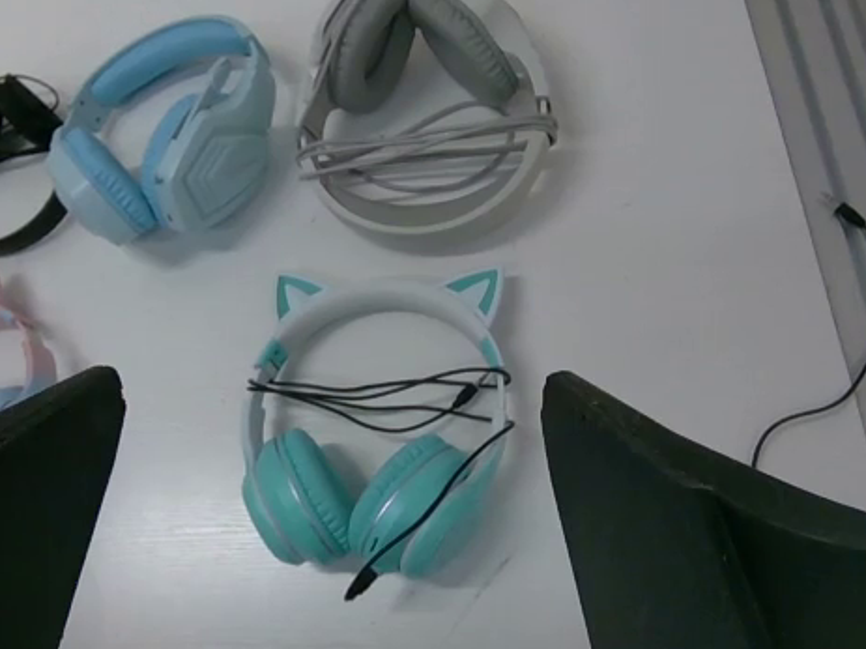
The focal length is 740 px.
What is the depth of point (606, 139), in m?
0.55
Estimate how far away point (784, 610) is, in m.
0.07
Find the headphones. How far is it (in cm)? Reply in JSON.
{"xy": [201, 173], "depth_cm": 54.6}
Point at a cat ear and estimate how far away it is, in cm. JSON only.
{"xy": [479, 287], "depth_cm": 50.7}
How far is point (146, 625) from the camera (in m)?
0.50
